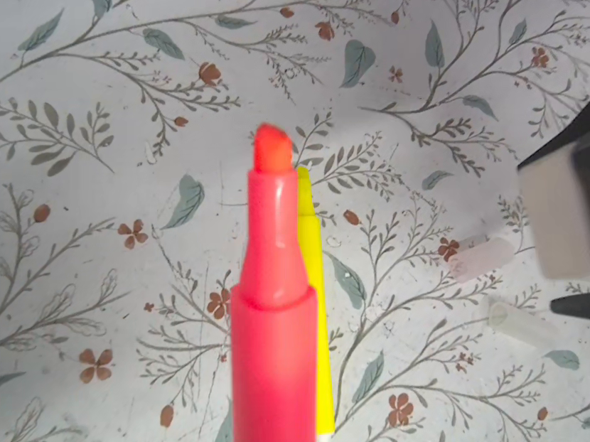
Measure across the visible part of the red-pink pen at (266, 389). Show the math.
Physical size ≈ 1.4 cm
Edges: (231, 389), (316, 390)
Size in the image = √((316 − 231)² + (390 − 389)²) = 85 px
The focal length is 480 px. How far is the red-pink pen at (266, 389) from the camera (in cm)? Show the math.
Distance = focal length × physical size ÷ size in the image = 480 × 1.4 ÷ 85 = 7.9 cm
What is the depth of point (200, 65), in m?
0.247
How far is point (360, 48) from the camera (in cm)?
28.5
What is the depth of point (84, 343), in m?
0.200
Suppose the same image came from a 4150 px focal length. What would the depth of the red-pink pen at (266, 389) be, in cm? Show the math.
Distance = focal length × physical size ÷ size in the image = 4150 × 1.4 ÷ 85 = 68.4 cm
